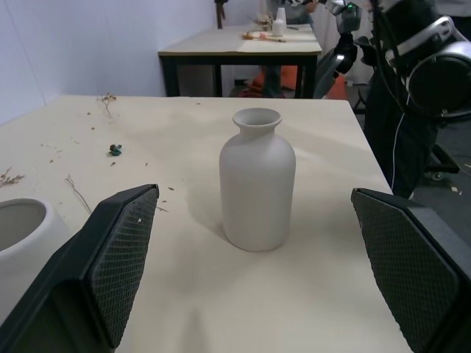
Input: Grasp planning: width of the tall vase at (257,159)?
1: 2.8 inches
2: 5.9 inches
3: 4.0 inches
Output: 1: 2.8 inches
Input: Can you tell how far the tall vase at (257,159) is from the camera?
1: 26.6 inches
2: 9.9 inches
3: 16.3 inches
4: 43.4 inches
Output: 2: 9.9 inches
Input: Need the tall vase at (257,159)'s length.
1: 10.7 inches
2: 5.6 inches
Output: 2: 5.6 inches
